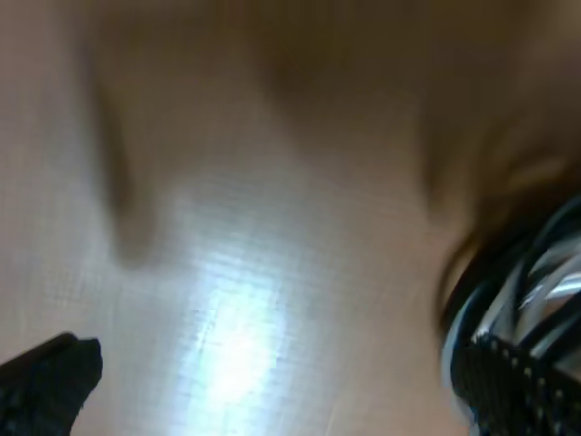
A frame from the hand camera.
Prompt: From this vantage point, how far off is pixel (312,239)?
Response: Approx. 130 mm

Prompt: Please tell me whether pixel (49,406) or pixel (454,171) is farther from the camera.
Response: Pixel (454,171)

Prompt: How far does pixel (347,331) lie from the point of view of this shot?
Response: Approx. 145 mm

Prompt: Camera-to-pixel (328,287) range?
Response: Approx. 137 mm

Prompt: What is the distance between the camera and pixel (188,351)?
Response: Approx. 141 mm

